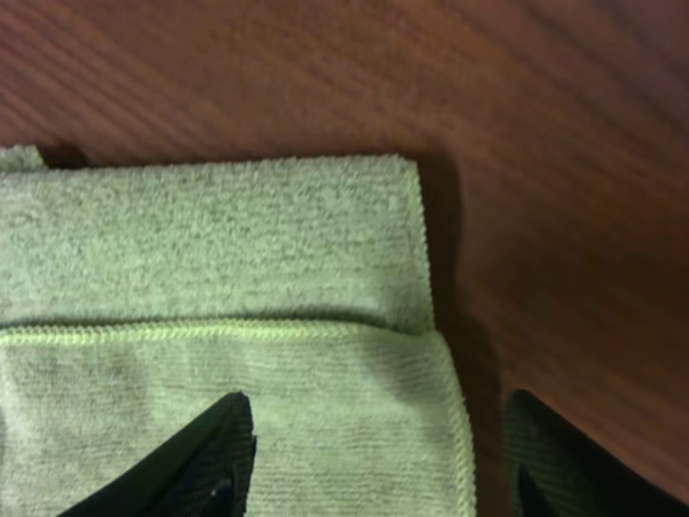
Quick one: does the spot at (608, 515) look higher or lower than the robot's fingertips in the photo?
lower
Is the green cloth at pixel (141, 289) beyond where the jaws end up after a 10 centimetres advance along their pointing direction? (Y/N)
N
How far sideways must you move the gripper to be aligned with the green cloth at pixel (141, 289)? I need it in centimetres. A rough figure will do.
7 centimetres left
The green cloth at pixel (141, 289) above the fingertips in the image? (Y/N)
Y
